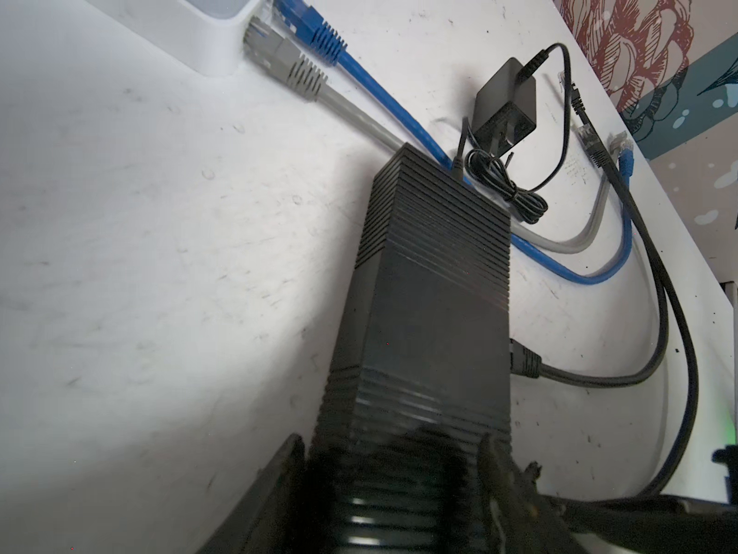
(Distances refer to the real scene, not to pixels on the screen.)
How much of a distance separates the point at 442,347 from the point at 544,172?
0.204 m

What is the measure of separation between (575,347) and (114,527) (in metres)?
0.221

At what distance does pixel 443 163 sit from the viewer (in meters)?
0.176

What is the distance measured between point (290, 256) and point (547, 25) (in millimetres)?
464

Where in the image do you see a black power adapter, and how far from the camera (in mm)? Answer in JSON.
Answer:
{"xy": [506, 105], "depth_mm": 175}

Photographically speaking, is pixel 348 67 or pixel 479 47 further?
pixel 479 47

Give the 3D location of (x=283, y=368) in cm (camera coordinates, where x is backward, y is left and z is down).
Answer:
(-10.5, 2.8, 2.8)

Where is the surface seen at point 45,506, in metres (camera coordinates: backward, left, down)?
(-0.075, 0.071, 0.047)

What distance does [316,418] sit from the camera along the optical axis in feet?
0.343

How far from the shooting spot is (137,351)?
89mm

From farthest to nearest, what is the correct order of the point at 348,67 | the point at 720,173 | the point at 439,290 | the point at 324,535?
the point at 720,173
the point at 348,67
the point at 439,290
the point at 324,535

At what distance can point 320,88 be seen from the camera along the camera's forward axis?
0.449ft

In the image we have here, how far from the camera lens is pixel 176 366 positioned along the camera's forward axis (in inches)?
3.63

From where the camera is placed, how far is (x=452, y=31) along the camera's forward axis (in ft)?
0.771

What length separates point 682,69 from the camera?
396mm

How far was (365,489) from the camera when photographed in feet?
0.270

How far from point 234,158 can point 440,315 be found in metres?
0.092

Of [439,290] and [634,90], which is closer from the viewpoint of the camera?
[439,290]
